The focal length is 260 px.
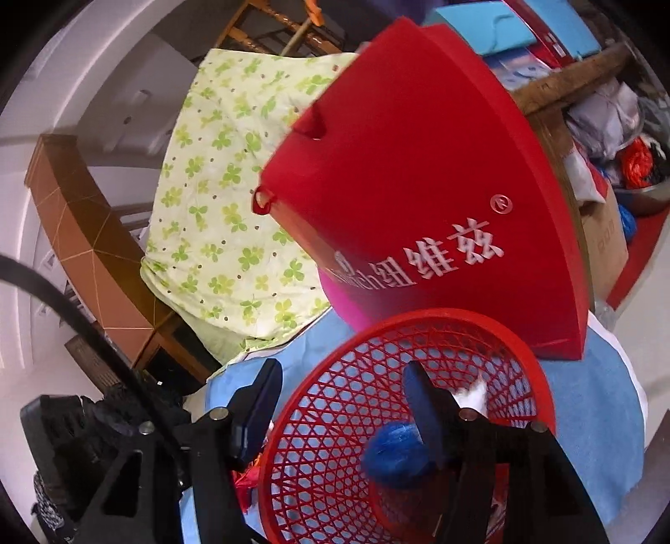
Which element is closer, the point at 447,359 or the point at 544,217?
the point at 544,217

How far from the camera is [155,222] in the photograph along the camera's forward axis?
1063 millimetres

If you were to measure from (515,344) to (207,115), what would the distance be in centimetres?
138.7

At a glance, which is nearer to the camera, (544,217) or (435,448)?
(435,448)

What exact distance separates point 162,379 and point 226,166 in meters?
1.161

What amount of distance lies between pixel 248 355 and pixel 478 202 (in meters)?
0.910

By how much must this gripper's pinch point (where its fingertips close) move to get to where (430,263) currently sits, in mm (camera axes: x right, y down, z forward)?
(73, -62, 70)

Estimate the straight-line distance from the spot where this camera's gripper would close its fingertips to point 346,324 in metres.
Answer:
0.534

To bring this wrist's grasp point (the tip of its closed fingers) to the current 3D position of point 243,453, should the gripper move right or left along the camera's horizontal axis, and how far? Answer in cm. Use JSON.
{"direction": "left", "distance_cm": 3.0}

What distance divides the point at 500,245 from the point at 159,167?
12.629 feet

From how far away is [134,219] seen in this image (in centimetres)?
289.2

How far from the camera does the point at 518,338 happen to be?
13.3 cm

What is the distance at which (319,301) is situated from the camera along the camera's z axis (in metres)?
0.956

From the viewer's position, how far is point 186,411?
86.7 cm

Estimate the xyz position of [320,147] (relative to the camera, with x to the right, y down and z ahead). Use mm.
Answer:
(-14, -107, 165)

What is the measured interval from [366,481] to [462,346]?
186 millimetres

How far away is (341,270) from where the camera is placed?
0.296m

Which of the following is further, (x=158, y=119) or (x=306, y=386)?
(x=158, y=119)

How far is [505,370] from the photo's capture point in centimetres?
14.9

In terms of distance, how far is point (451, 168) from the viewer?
0.446ft

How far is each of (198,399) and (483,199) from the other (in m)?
1.224

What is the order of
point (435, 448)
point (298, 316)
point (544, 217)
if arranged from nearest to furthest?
point (435, 448) → point (544, 217) → point (298, 316)

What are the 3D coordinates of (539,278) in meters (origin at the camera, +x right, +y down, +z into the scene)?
(0.152, -0.012, 0.152)

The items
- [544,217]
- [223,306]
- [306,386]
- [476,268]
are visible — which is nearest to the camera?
[544,217]

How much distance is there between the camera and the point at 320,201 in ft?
0.682

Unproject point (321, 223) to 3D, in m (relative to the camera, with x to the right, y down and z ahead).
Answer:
(-0.017, -0.066, 0.231)

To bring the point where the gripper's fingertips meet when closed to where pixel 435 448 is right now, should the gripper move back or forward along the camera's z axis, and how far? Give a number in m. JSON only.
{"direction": "back", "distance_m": 0.063}
